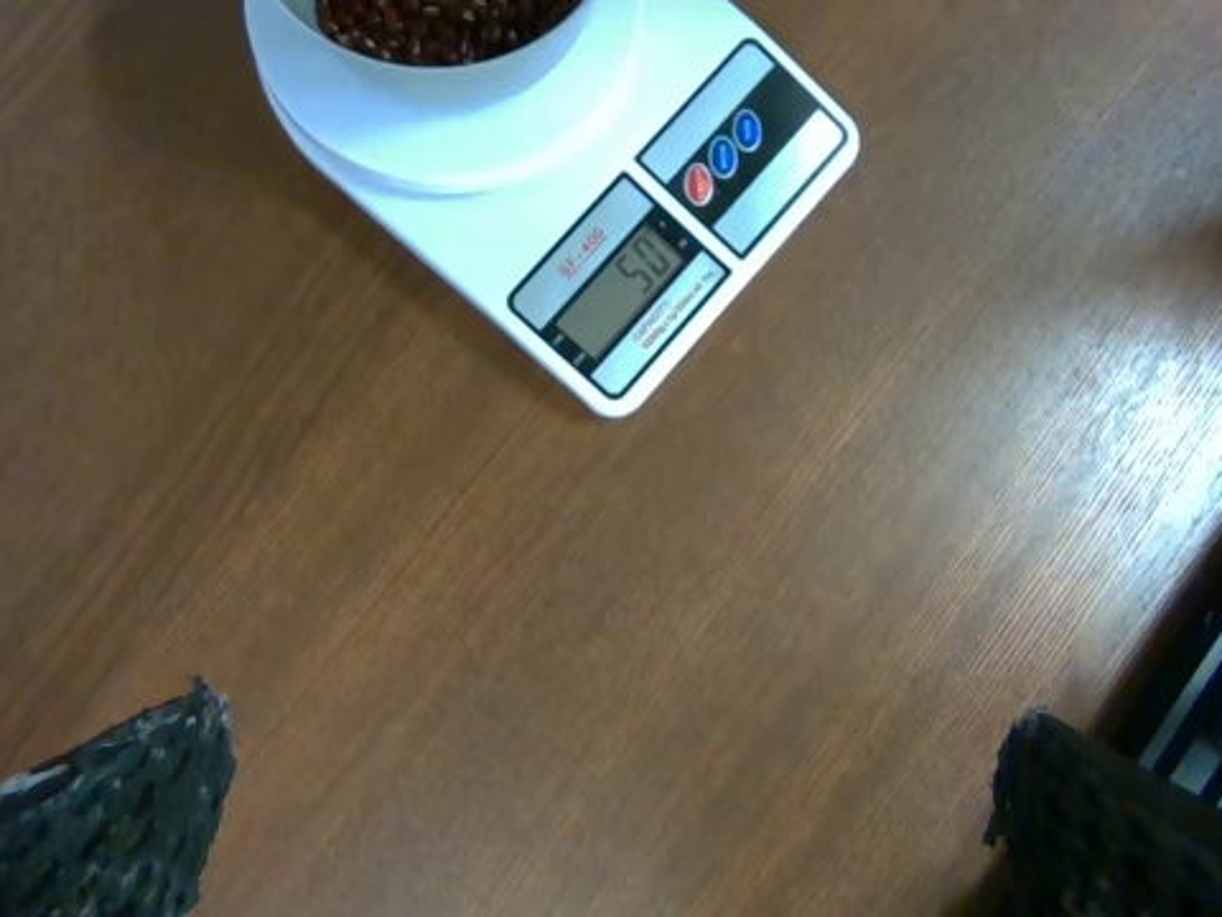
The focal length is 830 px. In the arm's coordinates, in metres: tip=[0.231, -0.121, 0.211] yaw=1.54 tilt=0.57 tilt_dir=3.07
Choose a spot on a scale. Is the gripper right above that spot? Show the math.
Scale: pixel (594, 169)
Where the gripper would land: (610, 613)
Error right in the picture ≈ -0.007 m
Error up in the picture ≈ 0.165 m
Picture right, in the arm's axes = (cos(yaw), sin(yaw)) = (cos(1.54), sin(1.54)) = (0.031, 1.000)
Picture up, in the arm's axes = (-sin(yaw), cos(yaw)) = (-1.000, 0.031)
Move = error right * picture right + error up * picture up = -0.007 * (0.031, 1.000) + 0.165 * (-1.000, 0.031) = (-0.165, -0.002) m
New position = tip + move = (0.231, -0.121) + (-0.165, -0.002) = (0.066, -0.123) m
Distance to move = sqrt((-0.165)^2 + (-0.002)^2) = 0.165 m
Lined up (within 0.02 m)? 0.165 >= 0.02, so no
